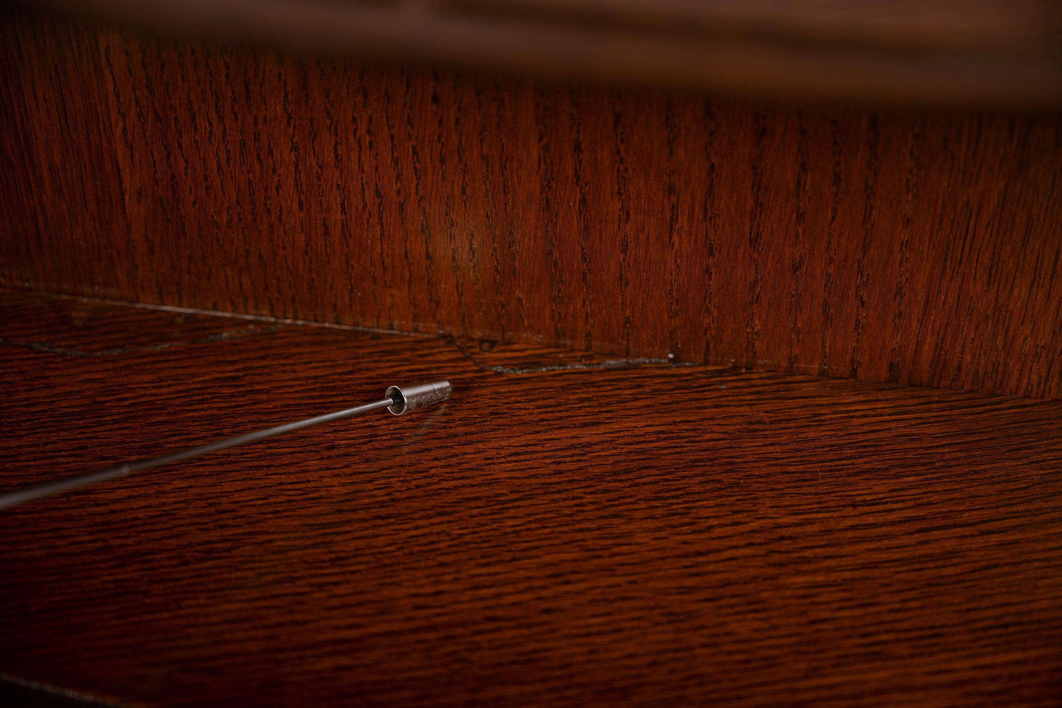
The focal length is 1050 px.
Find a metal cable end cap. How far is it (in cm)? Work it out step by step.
Position in the image: (417, 396)
Edges: (388, 406), (452, 387)
Size in pixels = √((452 − 388)² + (406 − 387)²) = 67 px
Real size ≈ 1.3 cm
Distance = focal length × real size ÷ size in pixels = 1050 × 1.3 ÷ 67 = 20.4 cm
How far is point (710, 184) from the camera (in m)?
0.198
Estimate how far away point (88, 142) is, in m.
0.220
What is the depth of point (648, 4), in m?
0.162
